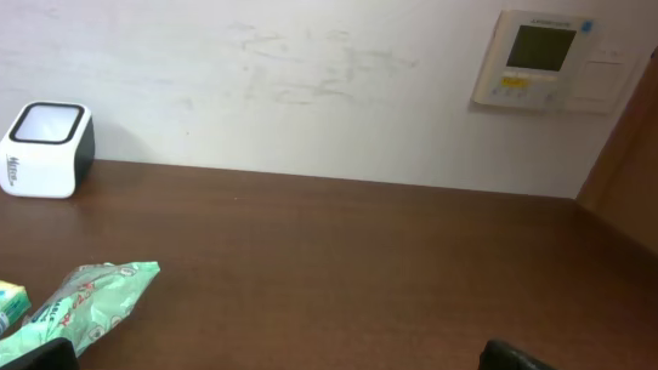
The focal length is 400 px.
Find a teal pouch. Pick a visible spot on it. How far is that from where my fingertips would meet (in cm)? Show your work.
Where the fingertips would meet: at (271, 361), depth ~ 9.5 cm
Teal pouch: at (94, 301), depth ~ 28.9 cm
Ahead = object depth - fingertip depth = 28.9 - 9.5 = 19.4 cm
Right of the fingertips ~ -13.1 cm
Down from the fingertips ~ 2.7 cm
Straight-line distance = sqrt(ahead**2 + right**2 + down**2) = sqrt(19.4**2 + (-13.1)**2 + 2.7**2) = 23.6 cm
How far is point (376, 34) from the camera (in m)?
0.56
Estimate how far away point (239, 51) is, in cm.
55.9
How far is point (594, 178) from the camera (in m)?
0.69
